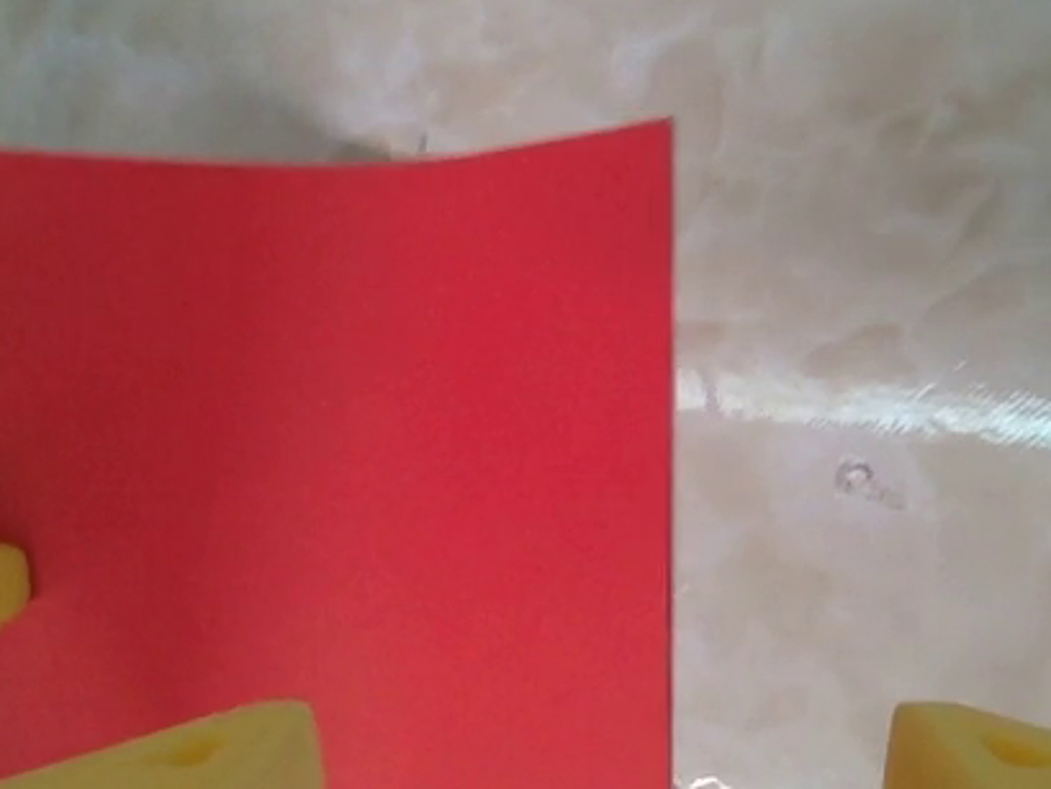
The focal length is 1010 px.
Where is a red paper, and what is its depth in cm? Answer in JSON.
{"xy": [317, 435], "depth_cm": 25.8}
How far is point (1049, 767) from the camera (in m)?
0.075
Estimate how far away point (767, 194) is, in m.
0.205
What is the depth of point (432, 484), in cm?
25.1
